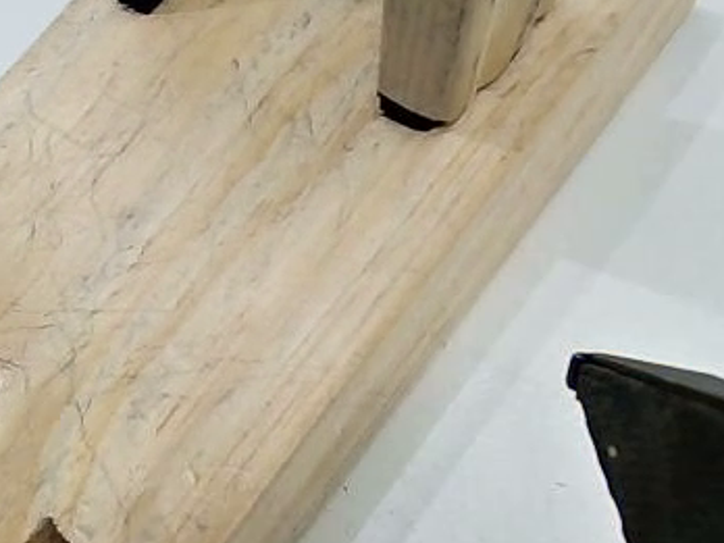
Measured in 3D, the distance from the point at (440, 36) to the point at (514, 171) is 0.028 m.
In this image, the depth of the point at (641, 313) is roughly 0.136 m.
The vector from the point at (98, 207) to the point at (373, 98) has a length of 0.069 m.
Looking through the camera, the point at (440, 36) is about 0.120 m away.
Of the point at (514, 171) and the point at (98, 207), the more remote from the camera is the point at (98, 207).
Seen from the camera, the point at (373, 98) lies at a depth of 0.141 m.
In camera coordinates, the point at (450, 396) has a depth of 0.134 m.
